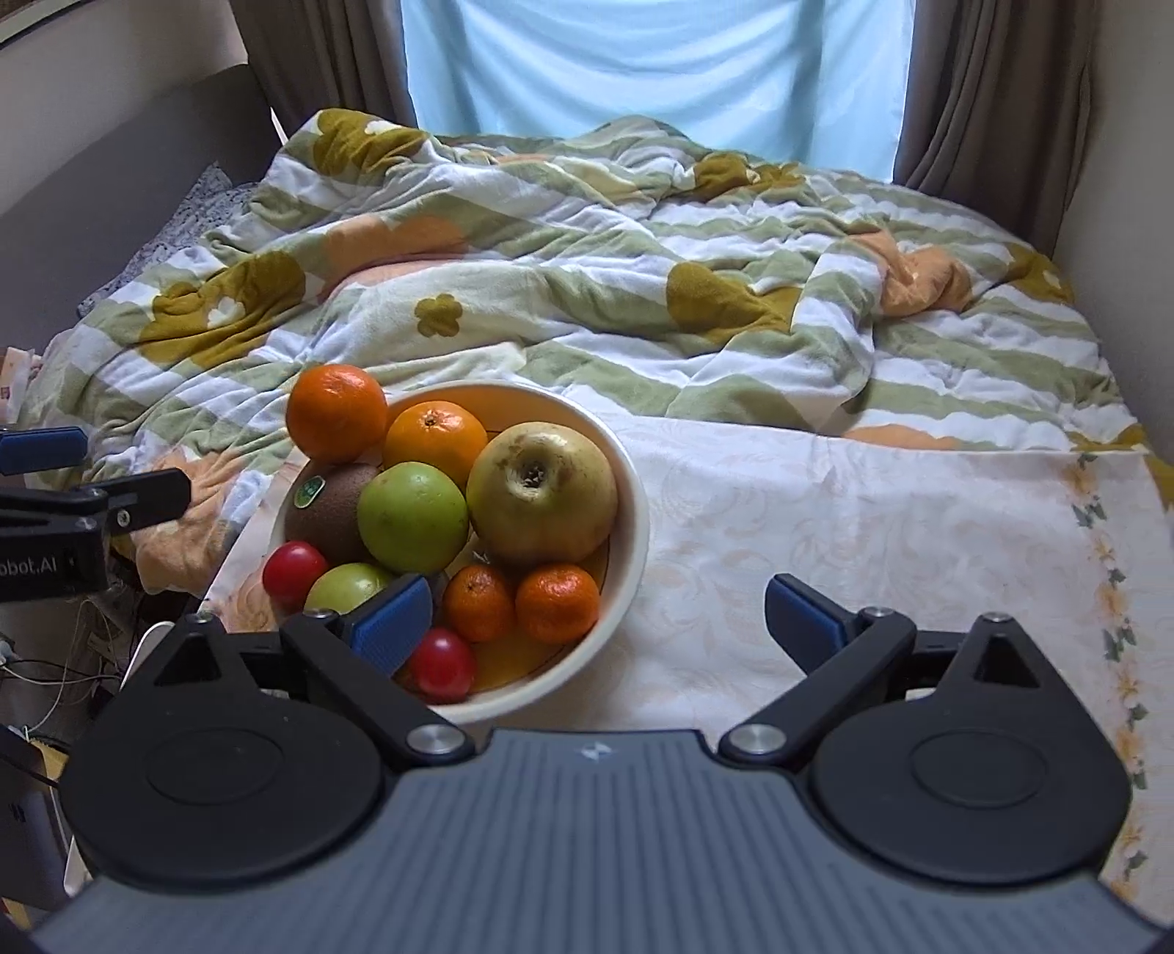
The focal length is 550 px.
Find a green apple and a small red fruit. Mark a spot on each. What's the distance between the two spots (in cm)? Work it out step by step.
Green apple: pixel (413, 514), depth ≈ 22.5 cm
Small red fruit: pixel (295, 564), depth ≈ 22.5 cm
Difference in the image plane ≈ 6.8 cm
Depth difference = 22.5 - 22.5 = 0.0 cm
Straight-line distance = sqrt(difference in the image plane^2 + depth difference^2) = sqrt(6.8^2 + 0.0^2) = 6.8 cm
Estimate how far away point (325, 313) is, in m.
0.726
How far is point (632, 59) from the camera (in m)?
1.099
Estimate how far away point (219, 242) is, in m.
0.789
